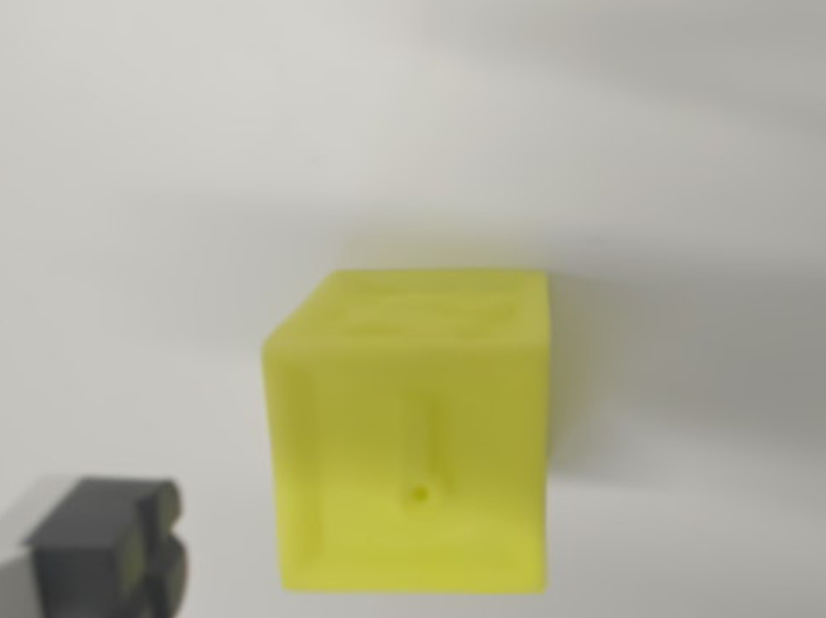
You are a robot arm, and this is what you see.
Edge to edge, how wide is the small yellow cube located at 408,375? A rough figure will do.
~0.05 m
